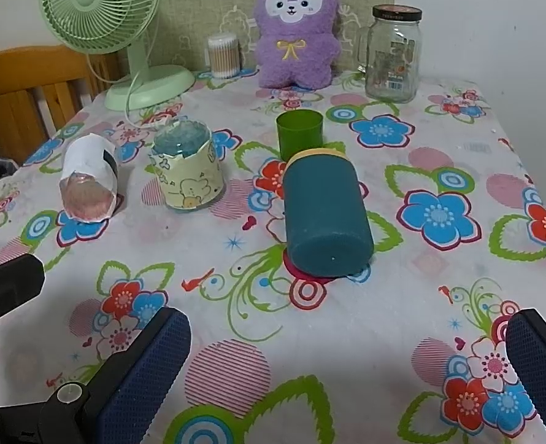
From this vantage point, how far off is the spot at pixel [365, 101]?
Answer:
20.9 in.
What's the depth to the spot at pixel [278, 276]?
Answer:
11.7 in.
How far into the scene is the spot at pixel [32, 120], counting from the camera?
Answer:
33.0 in.
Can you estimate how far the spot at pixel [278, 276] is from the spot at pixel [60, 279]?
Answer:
8.3 in.
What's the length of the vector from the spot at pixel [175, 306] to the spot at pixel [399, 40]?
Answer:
17.2 in.
